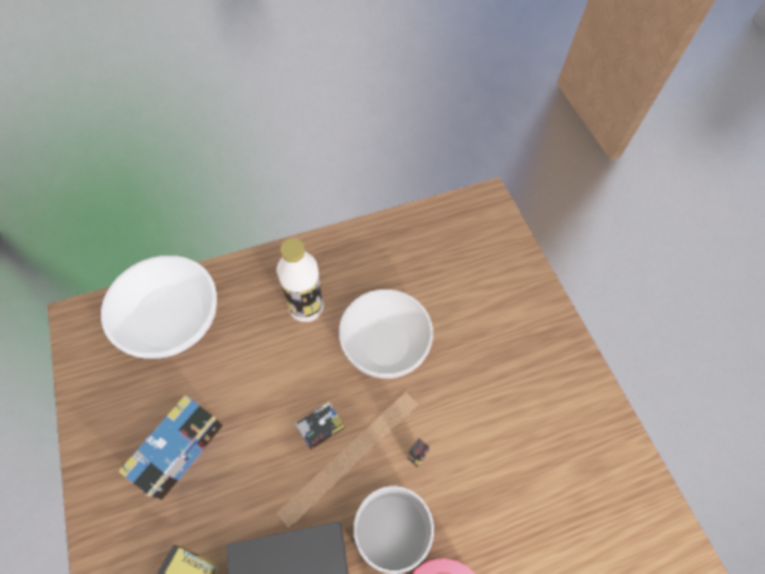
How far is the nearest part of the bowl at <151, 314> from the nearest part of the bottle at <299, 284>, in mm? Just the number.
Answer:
100
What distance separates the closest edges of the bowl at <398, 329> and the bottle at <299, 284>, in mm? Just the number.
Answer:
45
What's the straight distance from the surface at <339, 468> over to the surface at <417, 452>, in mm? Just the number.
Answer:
121
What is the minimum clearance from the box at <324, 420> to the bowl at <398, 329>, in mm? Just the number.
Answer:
61
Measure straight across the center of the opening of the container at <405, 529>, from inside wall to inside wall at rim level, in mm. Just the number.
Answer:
88
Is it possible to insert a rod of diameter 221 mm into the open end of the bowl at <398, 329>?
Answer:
No.
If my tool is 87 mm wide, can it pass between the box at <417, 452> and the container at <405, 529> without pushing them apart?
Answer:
No.
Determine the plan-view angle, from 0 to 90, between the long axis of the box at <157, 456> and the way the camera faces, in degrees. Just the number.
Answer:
32
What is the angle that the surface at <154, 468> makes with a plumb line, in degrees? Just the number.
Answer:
89
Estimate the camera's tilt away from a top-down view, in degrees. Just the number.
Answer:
28
